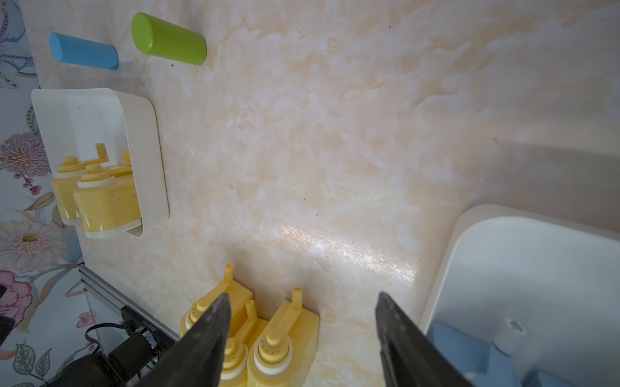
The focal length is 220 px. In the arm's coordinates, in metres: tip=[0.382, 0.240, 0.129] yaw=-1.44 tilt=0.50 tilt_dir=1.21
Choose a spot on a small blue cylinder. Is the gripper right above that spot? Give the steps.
Small blue cylinder: pixel (72, 50)
Spot straight below the gripper: (359, 216)
Gap right in the picture ≈ -0.339 m
Gap up in the picture ≈ 0.157 m
Picture right, in the arm's axes = (cos(yaw), sin(yaw)) = (cos(-1.44), sin(-1.44)) = (0.130, -0.991)
Picture up, in the arm's axes = (-sin(yaw), cos(yaw)) = (0.991, 0.130)
Move = gap right · picture right + gap up · picture up = -0.339 · (0.130, -0.991) + 0.157 · (0.991, 0.130) = (0.112, 0.356) m
Goal = tip + move = (0.382, 0.240) + (0.112, 0.356) = (0.494, 0.596) m
Length of the move = √(0.112² + 0.356²) = 0.373 m
Lined up (within 0.02 m)? 0.373 ≥ 0.02, so no
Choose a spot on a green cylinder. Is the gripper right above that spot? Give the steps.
Green cylinder: pixel (162, 39)
Spot straight below the gripper: (359, 216)
Gap right in the picture ≈ -0.171 m
Gap up in the picture ≈ 0.143 m
Picture right, in the arm's axes = (cos(yaw), sin(yaw)) = (cos(-1.44), sin(-1.44)) = (0.130, -0.991)
Picture up, in the arm's axes = (-sin(yaw), cos(yaw)) = (0.991, 0.130)
Move = gap right · picture right + gap up · picture up = -0.171 · (0.130, -0.991) + 0.143 · (0.991, 0.130) = (0.119, 0.188) m
Goal = tip + move = (0.382, 0.240) + (0.119, 0.188) = (0.501, 0.428) m
Length of the move = √(0.119² + 0.188²) = 0.222 m
Lined up (within 0.02 m)? 0.222 ≥ 0.02, so no
